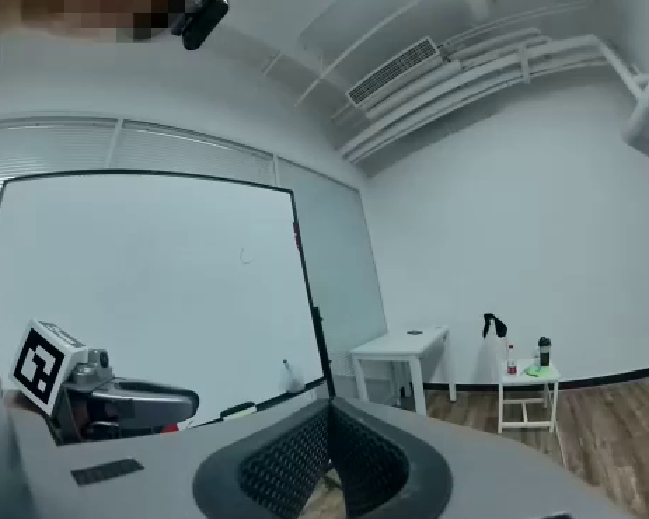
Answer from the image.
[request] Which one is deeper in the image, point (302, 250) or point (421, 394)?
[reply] point (421, 394)
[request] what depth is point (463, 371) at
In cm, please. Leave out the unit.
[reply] 167
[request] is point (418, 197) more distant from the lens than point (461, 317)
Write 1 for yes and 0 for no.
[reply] 1
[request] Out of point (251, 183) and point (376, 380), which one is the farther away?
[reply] point (376, 380)
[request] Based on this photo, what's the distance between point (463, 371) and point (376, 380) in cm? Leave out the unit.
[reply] 90
